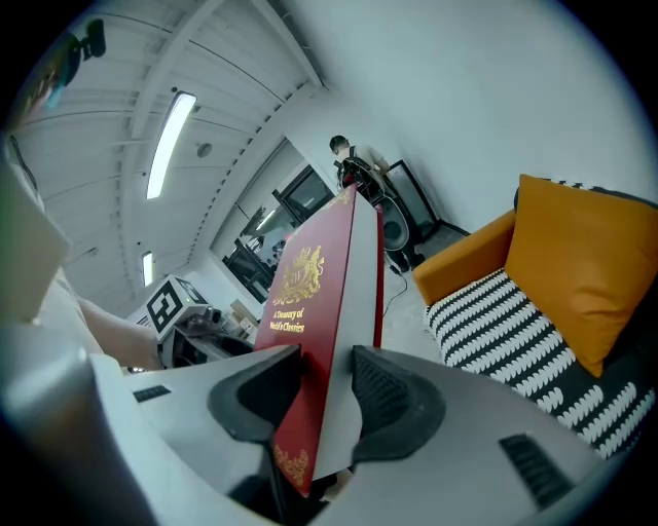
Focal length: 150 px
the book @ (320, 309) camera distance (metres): 0.11
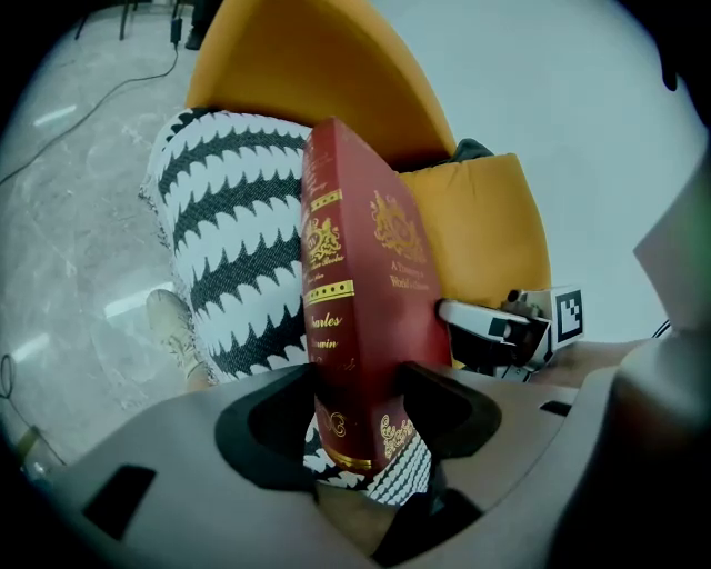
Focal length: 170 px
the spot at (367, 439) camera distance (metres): 0.09
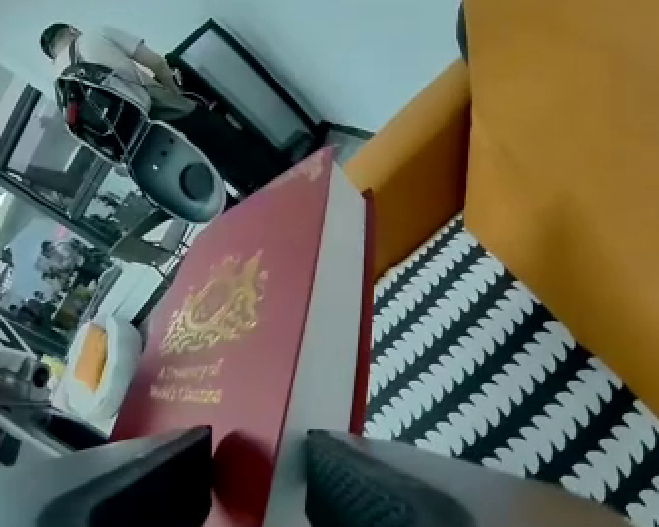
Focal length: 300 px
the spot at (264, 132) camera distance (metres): 1.80
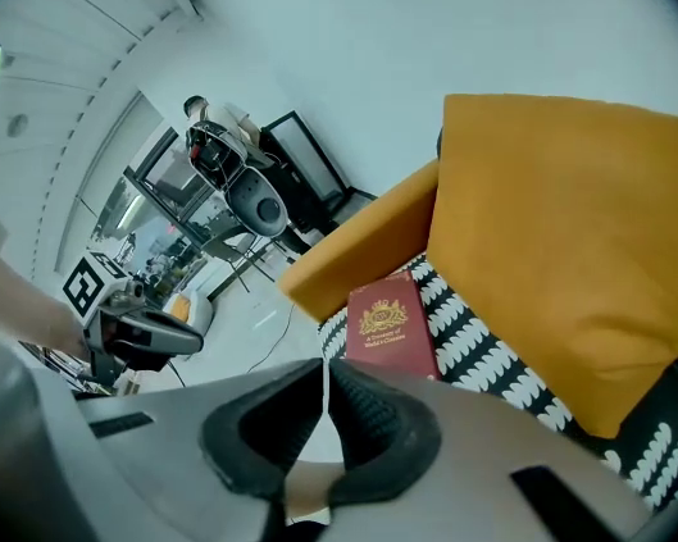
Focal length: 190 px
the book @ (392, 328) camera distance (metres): 0.36
